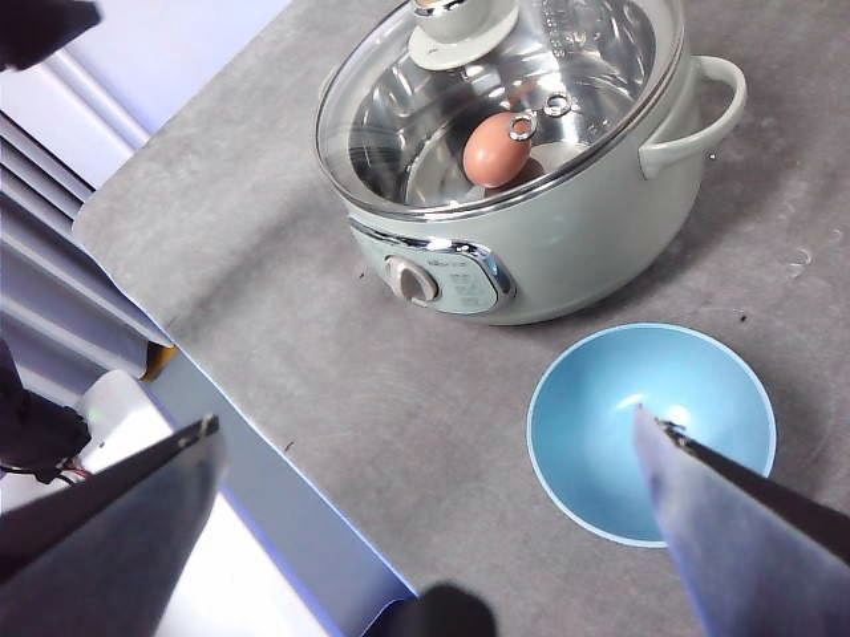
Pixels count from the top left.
What is the Euclidean distance from the gripper fingertips to the plate at x=585, y=438? A rough figure will do. Tell me briefly.
I estimate 24 cm.

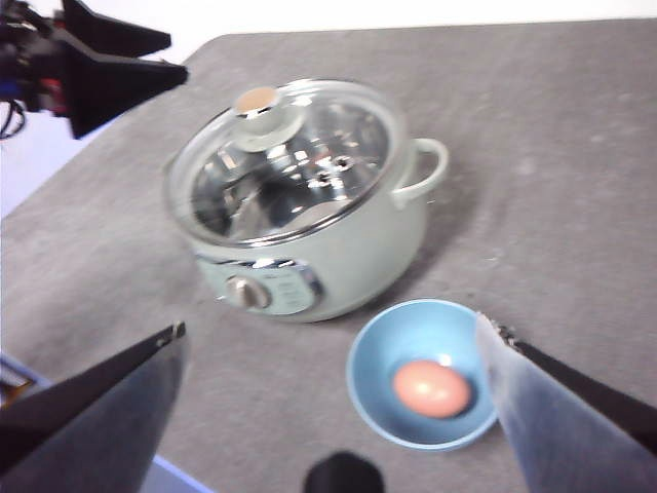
What is the Euclidean distance from the gripper fingertips to the egg? A rough figure will do. Tell me briefly.
I estimate 25 cm.

